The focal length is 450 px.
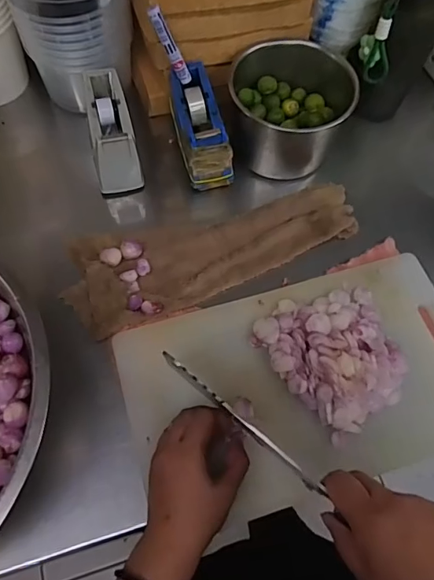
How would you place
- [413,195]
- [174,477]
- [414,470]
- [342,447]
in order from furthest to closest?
[414,470] > [413,195] > [342,447] > [174,477]

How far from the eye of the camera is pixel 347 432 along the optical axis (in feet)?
1.514

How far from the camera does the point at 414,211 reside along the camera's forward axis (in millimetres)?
754

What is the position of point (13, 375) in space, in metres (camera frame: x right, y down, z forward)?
(-0.180, 0.075, 0.394)

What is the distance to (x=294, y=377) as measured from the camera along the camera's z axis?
0.468m

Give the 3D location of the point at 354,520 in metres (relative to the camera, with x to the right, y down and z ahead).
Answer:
(0.089, 0.150, 0.306)

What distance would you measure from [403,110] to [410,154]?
0.228ft

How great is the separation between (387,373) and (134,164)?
0.371 meters

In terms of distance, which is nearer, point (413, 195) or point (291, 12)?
point (291, 12)

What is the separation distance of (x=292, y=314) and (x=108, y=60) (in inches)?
15.82

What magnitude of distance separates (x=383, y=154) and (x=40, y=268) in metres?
0.569

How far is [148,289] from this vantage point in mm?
516

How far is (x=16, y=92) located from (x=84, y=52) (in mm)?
128

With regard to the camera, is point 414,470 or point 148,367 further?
point 414,470

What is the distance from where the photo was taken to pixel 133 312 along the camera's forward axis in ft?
1.659

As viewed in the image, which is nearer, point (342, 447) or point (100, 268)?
point (342, 447)

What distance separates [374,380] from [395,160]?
433 millimetres

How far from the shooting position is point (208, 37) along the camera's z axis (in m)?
0.540

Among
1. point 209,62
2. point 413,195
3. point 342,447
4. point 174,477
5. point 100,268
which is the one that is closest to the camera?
point 174,477

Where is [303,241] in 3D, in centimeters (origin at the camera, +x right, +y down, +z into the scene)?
(10.5, -6.0, 55.9)

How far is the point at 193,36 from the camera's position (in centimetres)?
53.2

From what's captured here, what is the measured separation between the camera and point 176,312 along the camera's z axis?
514 millimetres

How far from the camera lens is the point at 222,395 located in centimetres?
46.3
